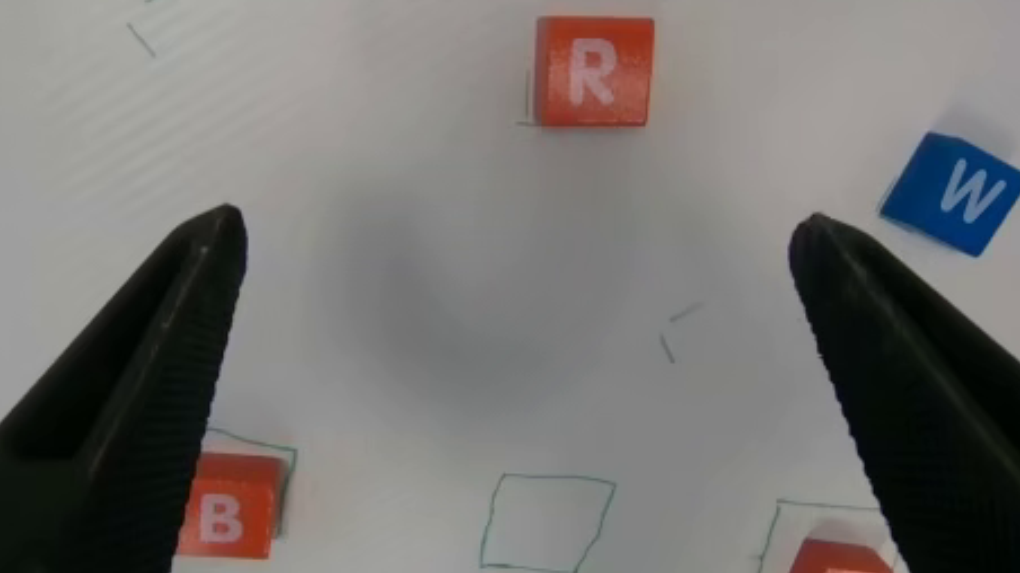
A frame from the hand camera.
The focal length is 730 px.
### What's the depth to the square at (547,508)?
Estimated at 25.8cm.

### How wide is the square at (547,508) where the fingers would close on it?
It measures about 4.2cm.

